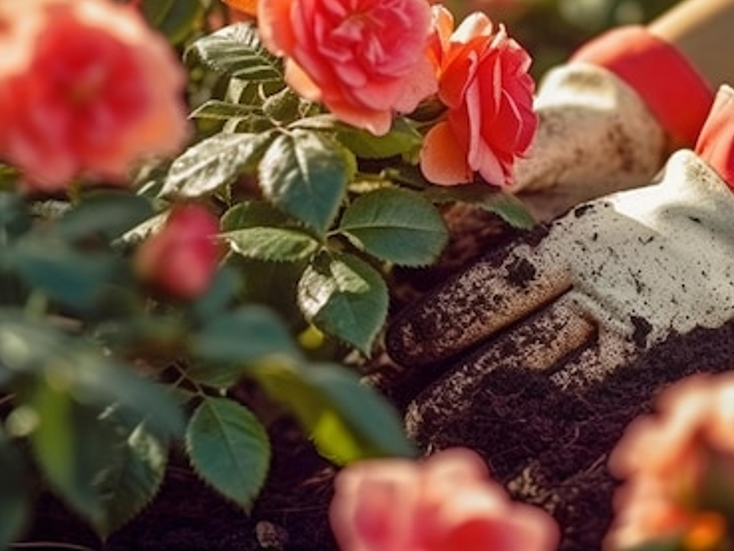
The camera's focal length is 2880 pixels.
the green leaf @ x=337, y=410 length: 2.6 in
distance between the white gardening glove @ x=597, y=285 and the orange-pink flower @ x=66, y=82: 13.8 in
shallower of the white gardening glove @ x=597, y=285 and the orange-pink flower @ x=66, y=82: the orange-pink flower
